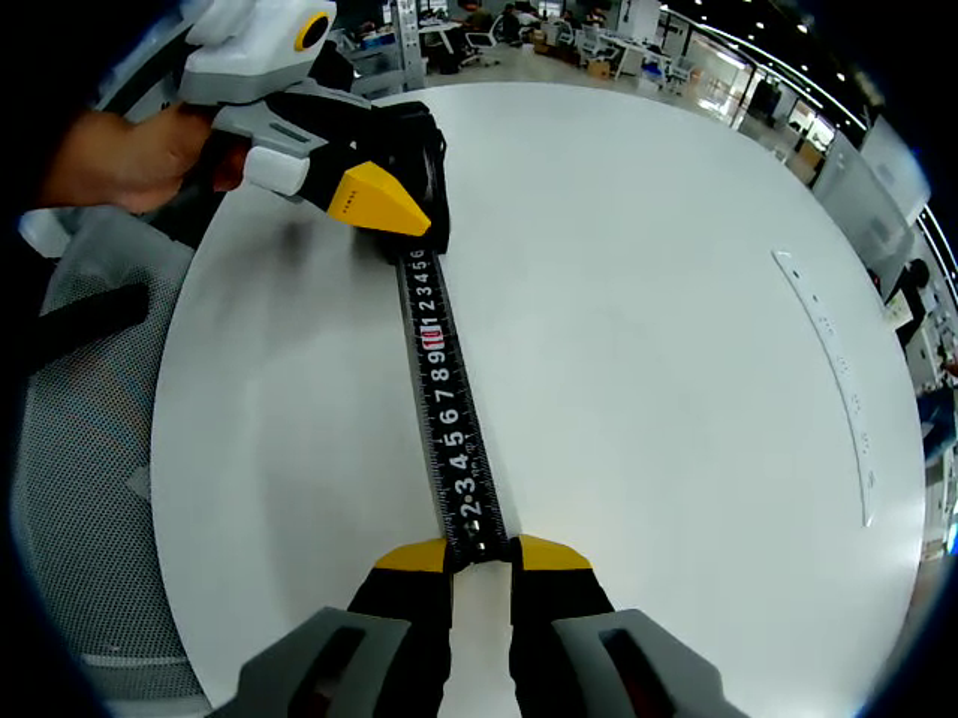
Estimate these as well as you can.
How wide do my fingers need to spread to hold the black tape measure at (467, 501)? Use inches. 0.9
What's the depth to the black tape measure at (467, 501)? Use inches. 4.4
